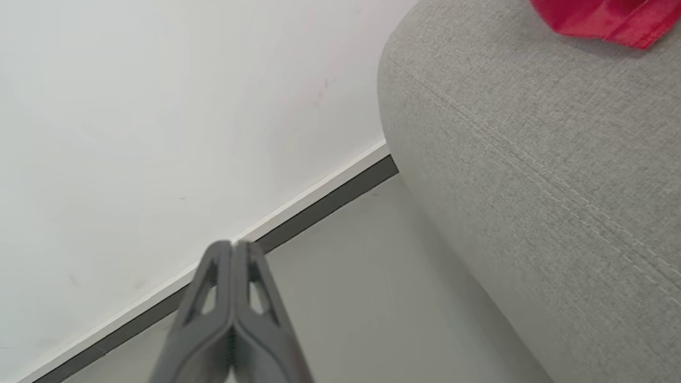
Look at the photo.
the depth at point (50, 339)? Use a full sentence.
Point (50, 339) has a depth from the camera of 81.8 centimetres.
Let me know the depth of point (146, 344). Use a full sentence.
The z-distance from the camera to point (146, 344) is 83.5 centimetres.
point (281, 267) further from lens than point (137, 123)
yes
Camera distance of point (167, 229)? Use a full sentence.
Point (167, 229) sits 76.5 centimetres from the camera.
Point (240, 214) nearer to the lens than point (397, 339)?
no
